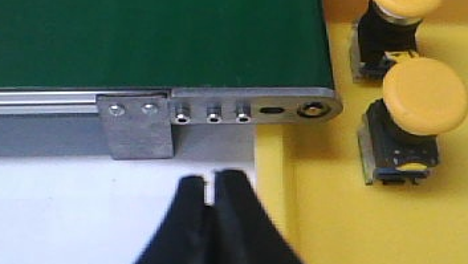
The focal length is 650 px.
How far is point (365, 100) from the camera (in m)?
0.373
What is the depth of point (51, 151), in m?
0.357
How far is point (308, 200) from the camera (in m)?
0.341
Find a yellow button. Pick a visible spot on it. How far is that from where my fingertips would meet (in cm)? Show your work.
Where the fingertips would meet: at (227, 224), depth: about 11.7 cm
Yellow button: at (424, 94), depth: about 28.9 cm
Forward = object depth - fingertip depth = 28.9 - 11.7 = 17.2 cm
Right of the fingertips: about 9.2 cm
Down from the fingertips: about -1.0 cm
Total distance = sqrt(forward^2 + right^2 + down^2) = sqrt(17.2^2 + 9.2^2 + (-1.0)^2) = 19.5 cm
